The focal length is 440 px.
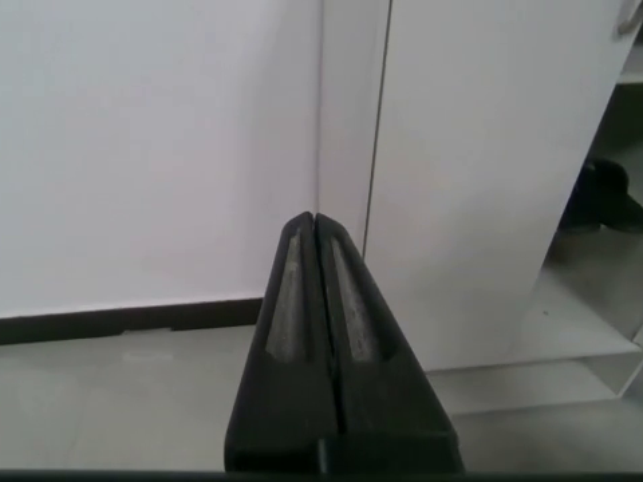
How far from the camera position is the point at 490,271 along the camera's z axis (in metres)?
0.538

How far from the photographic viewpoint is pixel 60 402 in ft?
2.127

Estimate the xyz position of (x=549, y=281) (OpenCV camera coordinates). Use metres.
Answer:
(0.386, 0.070, 0.782)

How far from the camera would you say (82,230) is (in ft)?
2.132

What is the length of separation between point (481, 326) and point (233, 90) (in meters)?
0.450

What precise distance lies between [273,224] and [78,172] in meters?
0.300

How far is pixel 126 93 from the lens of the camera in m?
0.544

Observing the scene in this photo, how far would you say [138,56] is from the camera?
20.51 inches

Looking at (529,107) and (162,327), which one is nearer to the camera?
(529,107)

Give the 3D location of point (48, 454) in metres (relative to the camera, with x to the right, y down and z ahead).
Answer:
(-0.393, 0.309, 0.585)

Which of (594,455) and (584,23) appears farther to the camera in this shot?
(594,455)

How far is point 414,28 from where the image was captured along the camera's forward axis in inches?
14.03

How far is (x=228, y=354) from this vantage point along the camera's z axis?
746 millimetres

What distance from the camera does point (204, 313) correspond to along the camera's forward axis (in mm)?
777

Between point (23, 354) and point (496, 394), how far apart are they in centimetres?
79.7

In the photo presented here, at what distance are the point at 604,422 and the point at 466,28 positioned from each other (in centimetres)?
64.9

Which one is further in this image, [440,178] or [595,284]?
[595,284]

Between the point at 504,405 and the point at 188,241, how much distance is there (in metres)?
0.565

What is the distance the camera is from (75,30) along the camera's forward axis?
1.607 feet

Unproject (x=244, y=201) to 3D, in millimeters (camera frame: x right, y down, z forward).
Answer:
(-121, -61, 672)

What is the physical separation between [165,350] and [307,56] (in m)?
0.526
